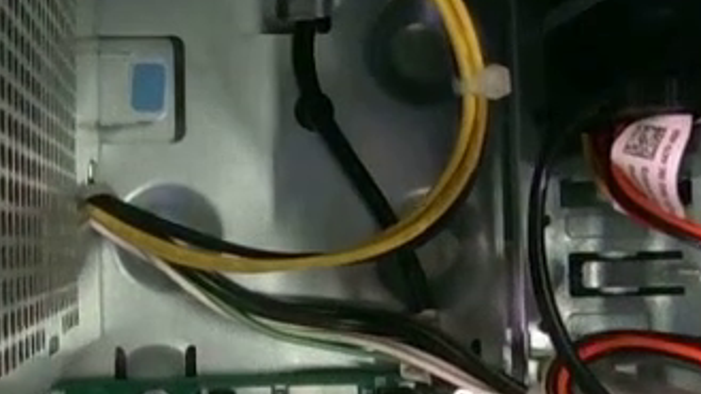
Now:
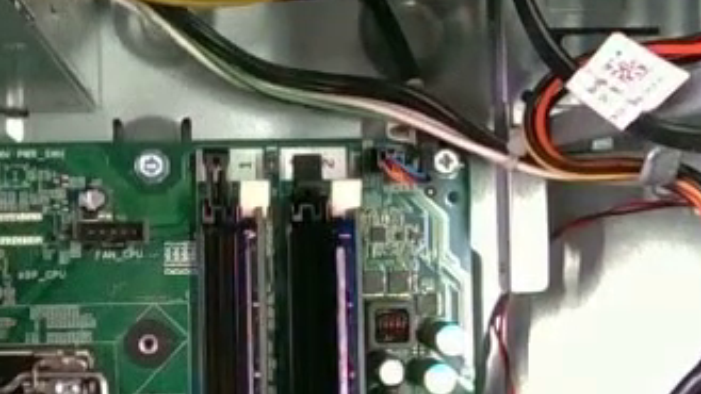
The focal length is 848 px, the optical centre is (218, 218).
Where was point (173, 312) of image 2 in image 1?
out of view
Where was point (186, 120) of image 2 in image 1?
[191, 348]
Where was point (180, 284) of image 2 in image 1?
out of view
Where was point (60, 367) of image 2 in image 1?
out of view
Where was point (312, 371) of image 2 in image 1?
out of view
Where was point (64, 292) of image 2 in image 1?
out of view
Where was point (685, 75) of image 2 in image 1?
out of view
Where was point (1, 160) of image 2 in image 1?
out of view
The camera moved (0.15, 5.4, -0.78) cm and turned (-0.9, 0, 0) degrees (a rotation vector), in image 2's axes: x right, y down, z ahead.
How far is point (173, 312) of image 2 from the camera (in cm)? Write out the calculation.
Same point in image 1: out of view, so can't triangulate
Depth ~ 20.7 cm
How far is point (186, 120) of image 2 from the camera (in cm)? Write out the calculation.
Same point in image 1: (191, 348)
Lens distortion: small
Without the rotation = (191, 348) rotated by (0.9, 0, 0) degrees = (191, 334)
Shift in y = 334 - 120 = 214 px
Pixels from centre = 334 - 218 = 116 px
Depth = (focal length * move down - pixels from centre * move ahead) / shift = (848 * 5.4 - 116 * (-0.78)) / 214 = (4579.2 - (-90.48)) / 214 = 4669.68 / 214 = 21.8 cm
